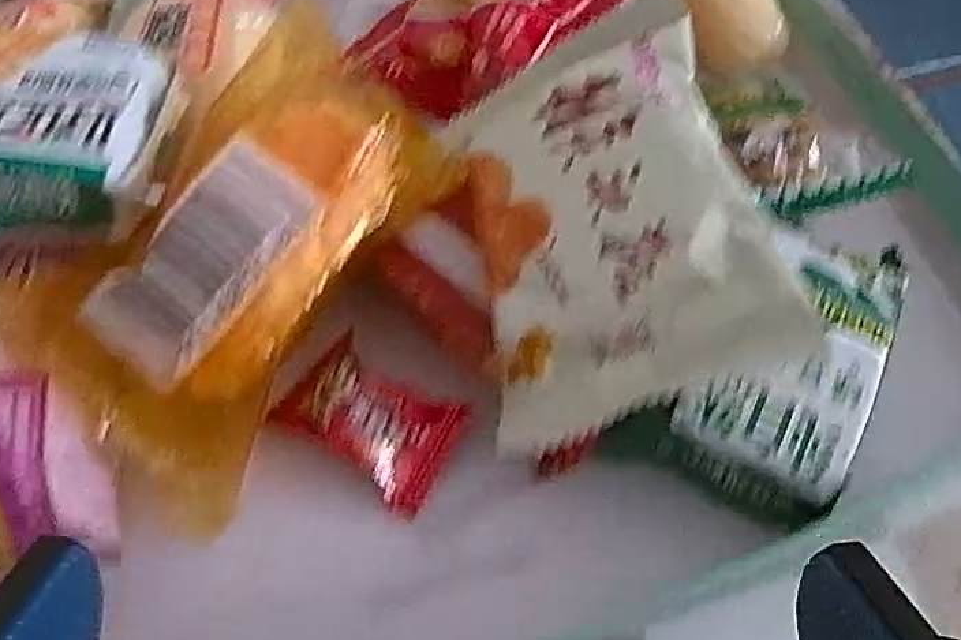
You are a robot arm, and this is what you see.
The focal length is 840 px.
[request] Is a rightward move in the image the correct choice for getting from the barcode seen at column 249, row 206 to the small red candy seen at column 400, row 434?
[reply] yes
[request] Suppose someone at the camera is told the small red candy seen at column 400, row 434 is rightward of the barcode. Were they told the truth?
[reply] yes
[request] If the photo were rotated 90 degrees clockwise, which would be further left: the small red candy seen at column 400, row 434 or the barcode?
[reply] the small red candy
